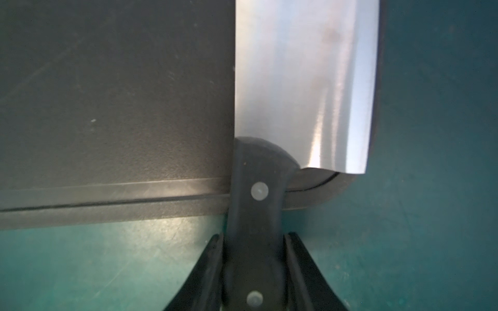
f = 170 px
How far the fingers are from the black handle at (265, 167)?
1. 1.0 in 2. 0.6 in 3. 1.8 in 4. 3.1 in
3.
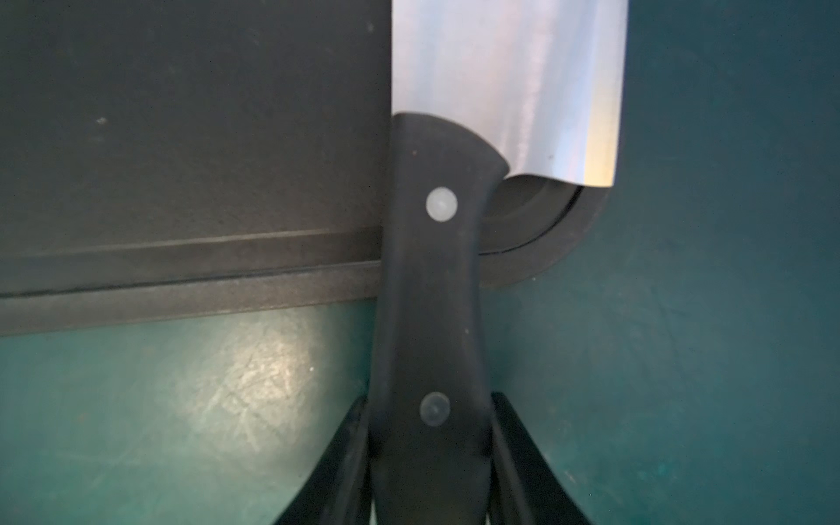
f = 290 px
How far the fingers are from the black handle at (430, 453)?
0.8 in
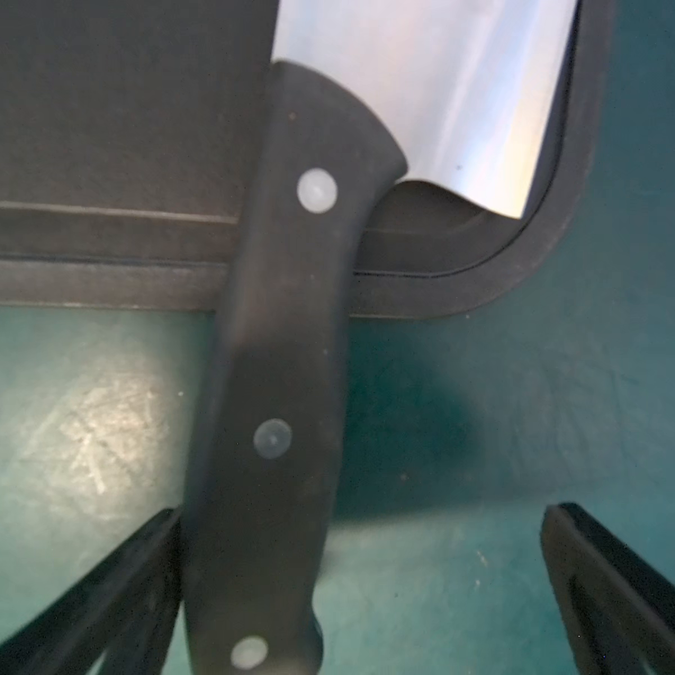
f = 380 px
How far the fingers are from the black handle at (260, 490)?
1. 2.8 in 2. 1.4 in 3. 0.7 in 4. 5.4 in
2.
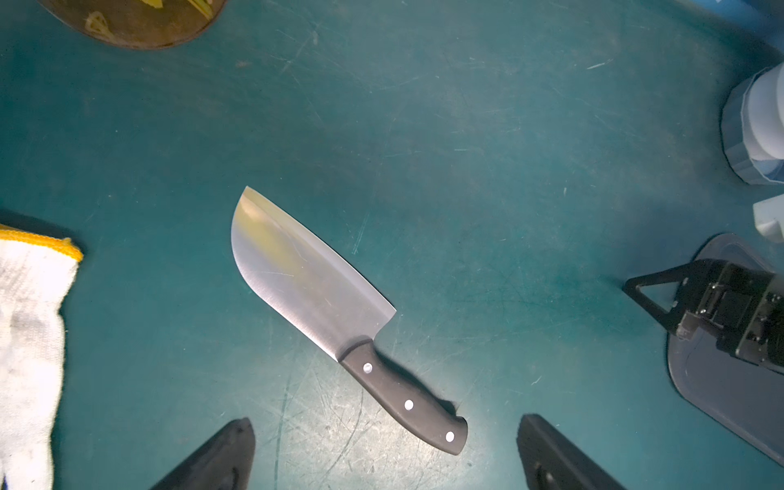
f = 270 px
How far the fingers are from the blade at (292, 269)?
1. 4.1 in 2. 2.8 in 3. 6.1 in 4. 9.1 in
3.
